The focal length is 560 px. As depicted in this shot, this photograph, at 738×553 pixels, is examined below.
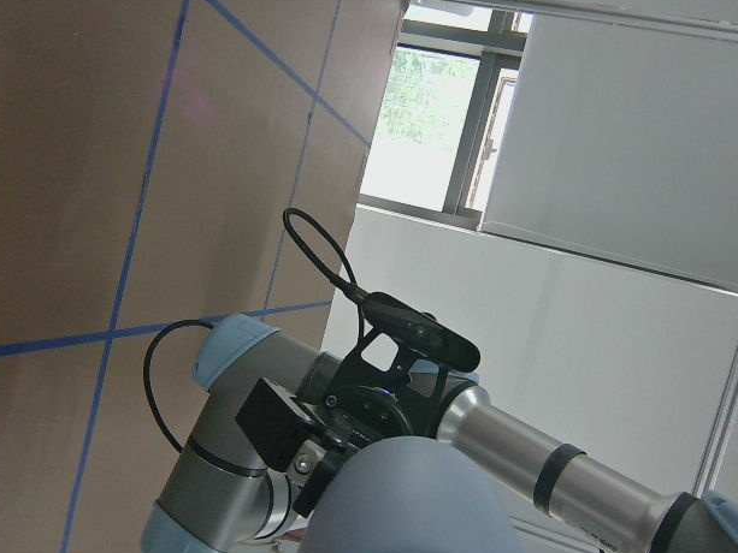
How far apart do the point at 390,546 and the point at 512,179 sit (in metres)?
2.330

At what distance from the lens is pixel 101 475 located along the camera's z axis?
26.66 inches

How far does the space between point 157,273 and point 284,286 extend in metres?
0.399

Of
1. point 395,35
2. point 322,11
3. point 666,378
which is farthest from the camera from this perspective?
point 666,378

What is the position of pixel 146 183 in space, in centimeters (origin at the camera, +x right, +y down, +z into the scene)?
(-24.5, -10.3, 61.8)

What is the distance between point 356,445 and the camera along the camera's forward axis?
1.049 ft

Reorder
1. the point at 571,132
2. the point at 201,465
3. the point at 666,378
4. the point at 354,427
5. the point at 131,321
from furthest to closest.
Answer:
the point at 571,132 → the point at 666,378 → the point at 131,321 → the point at 201,465 → the point at 354,427

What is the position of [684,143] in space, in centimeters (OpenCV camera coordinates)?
(123.9, -52.3, 218.9)

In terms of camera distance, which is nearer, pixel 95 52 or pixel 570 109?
pixel 95 52

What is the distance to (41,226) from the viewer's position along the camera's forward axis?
19.69 inches

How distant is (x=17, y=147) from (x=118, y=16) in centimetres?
16.0

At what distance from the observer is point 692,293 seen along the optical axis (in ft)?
6.940

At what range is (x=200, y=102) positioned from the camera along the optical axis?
26.48 inches

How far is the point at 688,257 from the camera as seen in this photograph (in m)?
2.171

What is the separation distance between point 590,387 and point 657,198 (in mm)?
794

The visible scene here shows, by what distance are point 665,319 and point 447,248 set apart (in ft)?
2.893

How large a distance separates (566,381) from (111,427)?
1.904m

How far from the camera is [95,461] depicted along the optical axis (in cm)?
66.0

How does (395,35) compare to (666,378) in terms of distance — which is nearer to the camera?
(395,35)

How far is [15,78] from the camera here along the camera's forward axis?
0.438 metres

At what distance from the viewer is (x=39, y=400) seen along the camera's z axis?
1.809 ft

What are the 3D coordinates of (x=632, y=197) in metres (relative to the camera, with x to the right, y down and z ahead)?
(1.053, -0.315, 2.230)
